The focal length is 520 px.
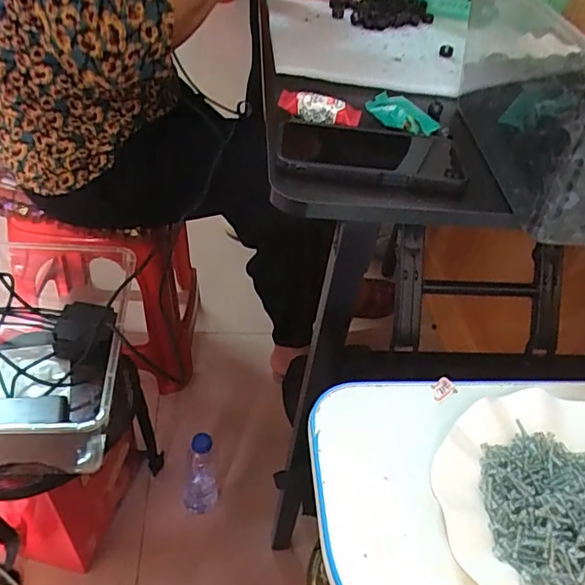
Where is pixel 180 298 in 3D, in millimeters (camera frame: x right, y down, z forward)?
(-295, 16, 1385)

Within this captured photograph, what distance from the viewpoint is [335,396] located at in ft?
1.330

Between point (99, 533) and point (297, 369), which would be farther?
point (99, 533)

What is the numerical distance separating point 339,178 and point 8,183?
0.686 metres

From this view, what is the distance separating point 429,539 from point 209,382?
0.921m

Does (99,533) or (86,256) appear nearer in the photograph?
(99,533)

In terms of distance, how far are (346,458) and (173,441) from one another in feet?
2.641

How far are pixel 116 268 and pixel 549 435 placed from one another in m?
1.093

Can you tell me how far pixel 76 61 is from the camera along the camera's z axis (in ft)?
1.680

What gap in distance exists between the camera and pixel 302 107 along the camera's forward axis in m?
0.493

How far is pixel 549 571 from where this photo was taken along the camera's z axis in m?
0.309

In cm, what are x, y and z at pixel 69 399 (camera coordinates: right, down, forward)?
(-30.9, 14.8, 72.4)

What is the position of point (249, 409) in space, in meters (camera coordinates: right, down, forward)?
(-0.098, 0.263, 1.177)

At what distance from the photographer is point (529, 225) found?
1.350ft

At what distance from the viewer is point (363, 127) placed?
499 mm

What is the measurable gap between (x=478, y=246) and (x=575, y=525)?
1.089m

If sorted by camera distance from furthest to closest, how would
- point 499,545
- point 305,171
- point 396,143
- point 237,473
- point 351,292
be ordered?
point 351,292, point 237,473, point 396,143, point 305,171, point 499,545

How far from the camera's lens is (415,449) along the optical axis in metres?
0.378

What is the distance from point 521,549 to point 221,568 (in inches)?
29.00

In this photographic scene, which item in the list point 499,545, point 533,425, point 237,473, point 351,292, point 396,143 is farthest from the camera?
point 351,292

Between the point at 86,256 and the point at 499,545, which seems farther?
the point at 86,256

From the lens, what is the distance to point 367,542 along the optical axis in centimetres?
33.0

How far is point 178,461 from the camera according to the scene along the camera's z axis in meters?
1.050
